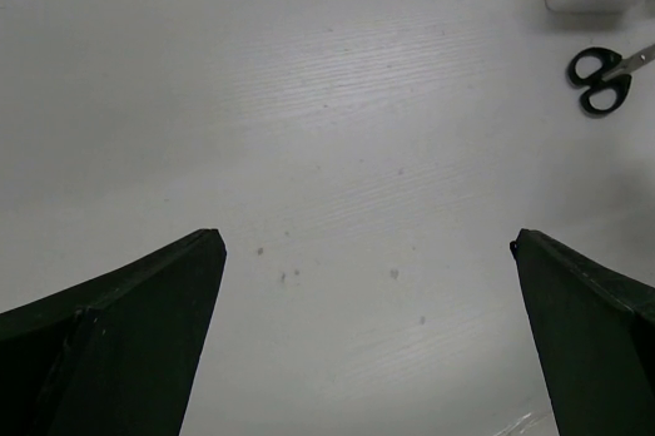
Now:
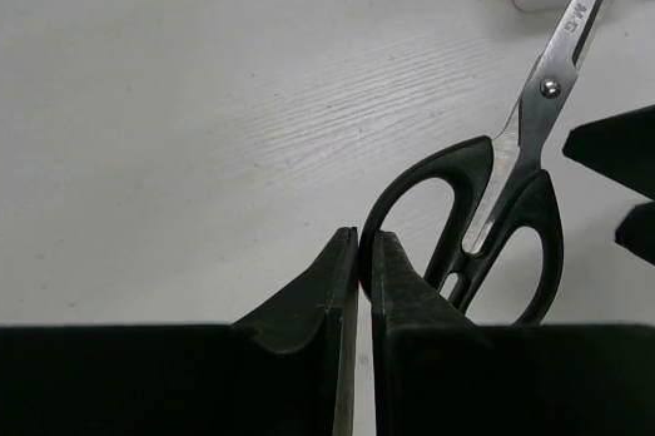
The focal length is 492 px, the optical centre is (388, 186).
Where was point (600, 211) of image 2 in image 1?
[588, 182]
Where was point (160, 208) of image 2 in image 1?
[244, 131]
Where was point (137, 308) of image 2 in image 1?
[219, 210]
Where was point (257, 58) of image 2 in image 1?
[334, 16]
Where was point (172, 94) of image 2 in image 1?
[261, 36]
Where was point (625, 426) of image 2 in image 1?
on the gripper
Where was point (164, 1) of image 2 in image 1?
out of view
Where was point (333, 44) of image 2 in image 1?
[397, 14]
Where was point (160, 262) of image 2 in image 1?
[241, 175]
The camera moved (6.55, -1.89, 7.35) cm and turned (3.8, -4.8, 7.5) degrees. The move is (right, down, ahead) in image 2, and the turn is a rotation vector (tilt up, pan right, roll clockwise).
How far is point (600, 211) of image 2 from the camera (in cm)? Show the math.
Same point in image 1: (588, 182)
Lens distortion: small
Corrected for the turn = (588, 182) rotated by (-3.8, 4.8, -7.5) degrees = (638, 185)
Parallax in x = 638 - 600 = 38 px
Pixels from centre = 638 - 388 = 250 px
Depth = (focal length * move right - pixels from centre * move ahead) / parallax = (492 * 6.55 - 250 * 7.35) / 38 = (3222.6 - 1837.5) / 38 = 1385.1 / 38 = 36.4 cm
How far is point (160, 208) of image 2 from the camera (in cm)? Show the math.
Same point in image 1: (244, 131)
Lens distortion: small
Corrected for the turn = (244, 131) rotated by (-3.8, 4.8, -7.5) degrees = (285, 181)
Parallax in x = 285 - 160 = 125 px
Pixels from centre = 285 - 388 = -103 px
Depth = (focal length * move right - pixels from centre * move ahead) / parallax = (492 * 6.55 - (-103) * 7.35) / 125 = (3222.6 - (-757.05)) / 125 = 3979.65 / 125 = 31.8 cm
